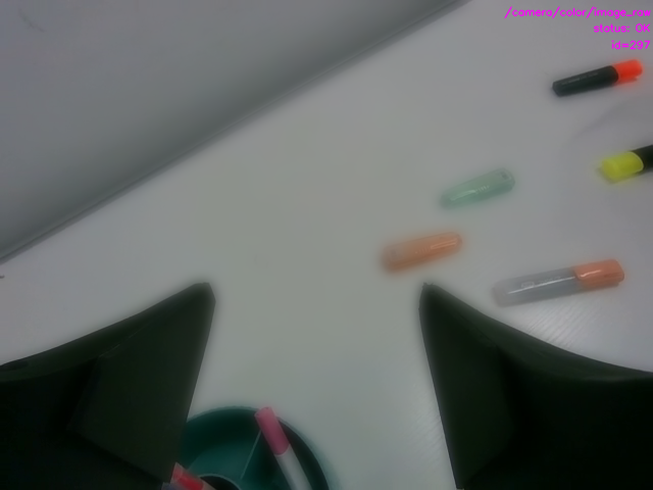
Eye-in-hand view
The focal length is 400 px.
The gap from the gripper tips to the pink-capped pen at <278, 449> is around six inches.
